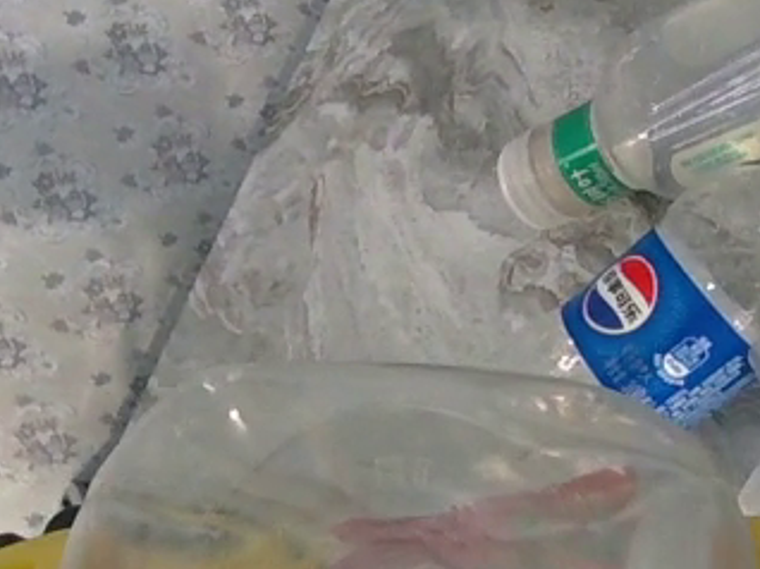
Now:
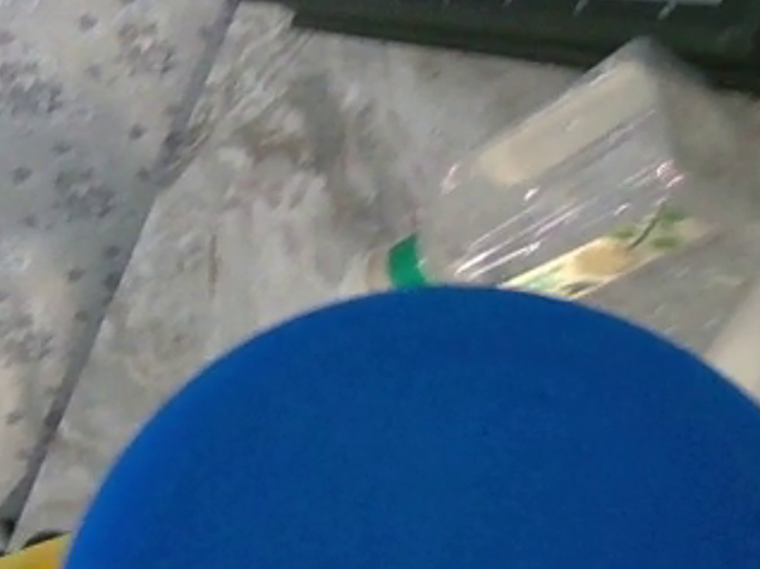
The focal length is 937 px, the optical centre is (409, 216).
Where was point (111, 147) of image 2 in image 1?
[209, 113]
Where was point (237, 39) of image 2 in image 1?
[339, 6]
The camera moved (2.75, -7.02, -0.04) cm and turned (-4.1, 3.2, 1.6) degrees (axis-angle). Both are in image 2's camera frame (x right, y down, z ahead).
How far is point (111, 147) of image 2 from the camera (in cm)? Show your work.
Same point in image 1: (209, 113)
Lens distortion: small
With the camera's turn undone = (209, 113) rotated by (4.1, -3.2, -1.6) degrees = (147, 49)
Shift in y = 49 - 147 = -98 px
Pixels from centre = 49 - 216 = -167 px
Depth = (focal length * move down - pixels from centre * move ahead) / shift = (937 * (-7.02) - (-167) * (-0.04)) / (-98) = (-6577.74 - 6.68) / (-98) = -6584.42 / (-98) = 67.2 cm
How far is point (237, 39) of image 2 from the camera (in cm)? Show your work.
Same point in image 1: (339, 6)
Lens distortion: small
With the camera's turn undone = (339, 6) rotated by (4.1, -3.2, -1.6) degrees = (277, -64)
Shift in y = -64 - 39 = -103 px
Pixels from centre = -64 - 216 = -280 px
Depth = (focal length * move down - pixels from centre * move ahead) / shift = (937 * (-7.02) - (-280) * (-0.04)) / (-103) = (-6577.74 - 11.2) / (-103) = -6588.94 / (-103) = 64.0 cm
